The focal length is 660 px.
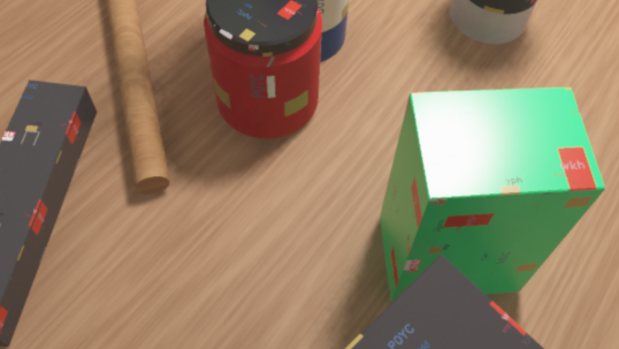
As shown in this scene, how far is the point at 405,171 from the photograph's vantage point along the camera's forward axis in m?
0.391

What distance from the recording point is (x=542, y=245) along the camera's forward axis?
0.401 m

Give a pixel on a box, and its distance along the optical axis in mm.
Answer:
[10,218], 463 mm

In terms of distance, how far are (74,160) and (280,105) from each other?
161 mm

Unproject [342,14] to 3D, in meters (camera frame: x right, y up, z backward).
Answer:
(0.028, 0.134, -0.544)

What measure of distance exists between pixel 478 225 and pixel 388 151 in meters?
0.178

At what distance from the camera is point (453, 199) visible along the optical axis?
335mm

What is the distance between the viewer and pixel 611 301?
47.4cm

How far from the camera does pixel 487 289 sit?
0.466m

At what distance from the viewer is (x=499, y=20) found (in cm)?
56.5

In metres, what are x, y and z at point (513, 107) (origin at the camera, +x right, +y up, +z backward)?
(0.115, 0.037, -0.361)

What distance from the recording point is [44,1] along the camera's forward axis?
1.987 feet

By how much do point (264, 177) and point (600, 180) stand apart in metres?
0.263

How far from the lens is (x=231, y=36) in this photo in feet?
1.442

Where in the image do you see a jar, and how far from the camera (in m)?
[264,48], 0.441 m

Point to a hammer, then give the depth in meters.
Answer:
[123,16], 0.566 meters
